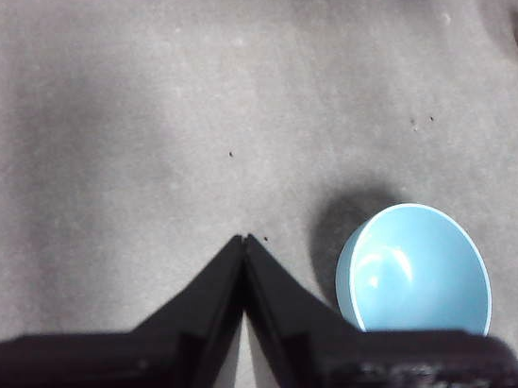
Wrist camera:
### Distance the end effector must still advance to come level with the bowl seen at x=414, y=269?
A: 205 mm B: 601 mm C: 120 mm D: 351 mm
A

### What lateral offset separates the bowl seen at x=414, y=269 from the gripper's fingertips?
A: 145 mm to the left B: 145 mm to the right
B

